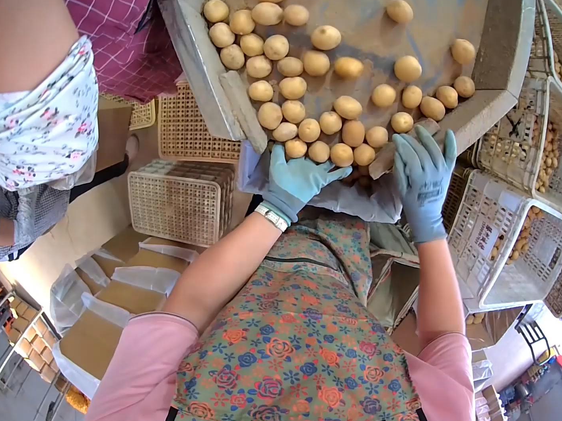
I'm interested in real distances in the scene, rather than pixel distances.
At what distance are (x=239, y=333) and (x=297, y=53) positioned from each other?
452mm

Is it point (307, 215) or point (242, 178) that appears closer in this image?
point (242, 178)

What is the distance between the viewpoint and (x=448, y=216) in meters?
0.77

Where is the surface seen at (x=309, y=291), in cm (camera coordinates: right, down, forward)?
(4.4, 12.4, 36.2)

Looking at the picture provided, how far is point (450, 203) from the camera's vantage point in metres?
0.77

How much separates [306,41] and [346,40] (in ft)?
0.23

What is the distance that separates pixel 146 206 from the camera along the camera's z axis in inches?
44.16

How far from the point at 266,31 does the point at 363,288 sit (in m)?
0.58

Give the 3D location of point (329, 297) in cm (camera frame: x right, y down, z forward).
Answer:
(7.7, 13.4, 36.2)

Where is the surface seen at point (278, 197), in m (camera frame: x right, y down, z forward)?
(-0.004, -0.023, 0.440)

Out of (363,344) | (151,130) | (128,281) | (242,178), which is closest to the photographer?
(363,344)

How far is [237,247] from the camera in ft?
1.29

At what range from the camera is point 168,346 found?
23.2cm

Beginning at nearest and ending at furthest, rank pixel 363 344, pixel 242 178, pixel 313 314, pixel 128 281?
pixel 363 344 → pixel 313 314 → pixel 242 178 → pixel 128 281

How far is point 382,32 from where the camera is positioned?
1.059 ft

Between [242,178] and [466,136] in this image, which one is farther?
[242,178]

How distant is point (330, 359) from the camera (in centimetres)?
23.0

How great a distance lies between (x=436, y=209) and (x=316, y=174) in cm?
23.1

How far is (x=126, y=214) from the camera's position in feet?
4.77

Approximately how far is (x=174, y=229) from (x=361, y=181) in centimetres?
91.2

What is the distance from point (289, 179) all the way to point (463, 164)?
694 millimetres

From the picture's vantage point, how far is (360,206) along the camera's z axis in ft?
2.07

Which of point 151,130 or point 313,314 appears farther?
point 151,130
